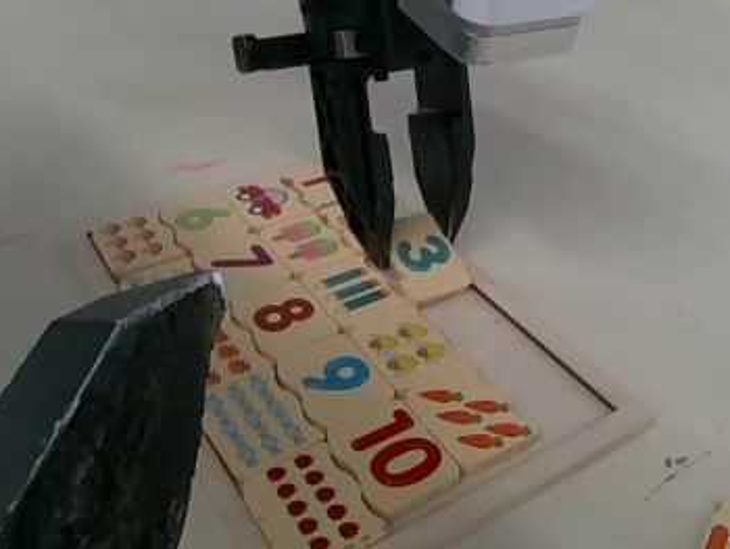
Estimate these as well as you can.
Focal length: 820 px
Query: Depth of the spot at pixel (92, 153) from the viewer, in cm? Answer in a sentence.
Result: From where the picture was taken, the spot at pixel (92, 153) is about 39.3 cm away.
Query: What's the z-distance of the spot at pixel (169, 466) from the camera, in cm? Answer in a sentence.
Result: The estimated depth of the spot at pixel (169, 466) from the camera is 8.6 cm.
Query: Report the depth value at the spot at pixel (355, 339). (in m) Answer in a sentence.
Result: The depth of the spot at pixel (355, 339) is 0.277 m.
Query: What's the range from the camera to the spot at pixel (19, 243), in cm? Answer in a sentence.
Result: The spot at pixel (19, 243) has a depth from the camera of 33.3 cm.
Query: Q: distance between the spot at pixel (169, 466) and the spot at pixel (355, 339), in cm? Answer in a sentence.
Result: The spot at pixel (169, 466) and the spot at pixel (355, 339) sit about 19.2 cm from each other.
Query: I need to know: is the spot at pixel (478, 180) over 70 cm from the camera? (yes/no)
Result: no
